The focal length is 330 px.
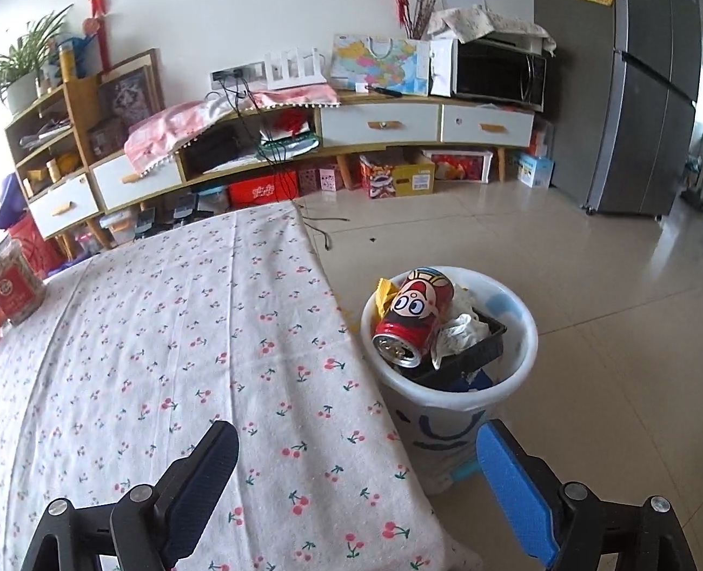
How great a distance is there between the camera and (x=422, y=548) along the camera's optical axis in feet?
0.520

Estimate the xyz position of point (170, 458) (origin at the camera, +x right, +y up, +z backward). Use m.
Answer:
(-0.148, -0.133, -0.212)

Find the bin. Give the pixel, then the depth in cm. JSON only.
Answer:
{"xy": [451, 353], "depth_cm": 30.2}

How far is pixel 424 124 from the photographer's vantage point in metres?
1.217

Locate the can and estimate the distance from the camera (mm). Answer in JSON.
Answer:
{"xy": [413, 318], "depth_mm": 285}

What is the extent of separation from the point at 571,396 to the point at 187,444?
0.703 meters

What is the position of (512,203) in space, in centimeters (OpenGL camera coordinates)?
(68.0, 37.0, -128.0)

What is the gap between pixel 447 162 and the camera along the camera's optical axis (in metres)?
1.382

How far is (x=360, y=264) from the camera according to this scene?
0.951 m

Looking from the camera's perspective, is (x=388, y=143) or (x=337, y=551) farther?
(x=388, y=143)

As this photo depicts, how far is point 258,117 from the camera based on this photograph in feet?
3.905

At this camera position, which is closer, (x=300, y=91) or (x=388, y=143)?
(x=300, y=91)

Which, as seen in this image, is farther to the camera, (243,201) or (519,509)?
(243,201)

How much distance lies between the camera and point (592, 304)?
78.6cm

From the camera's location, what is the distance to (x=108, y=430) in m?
0.231

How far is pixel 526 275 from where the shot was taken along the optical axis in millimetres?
894

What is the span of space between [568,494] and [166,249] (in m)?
0.554

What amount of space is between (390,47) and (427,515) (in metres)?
1.567

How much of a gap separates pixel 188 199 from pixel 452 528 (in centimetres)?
132.9

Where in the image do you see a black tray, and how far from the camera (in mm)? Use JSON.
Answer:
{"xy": [485, 346], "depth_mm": 305}
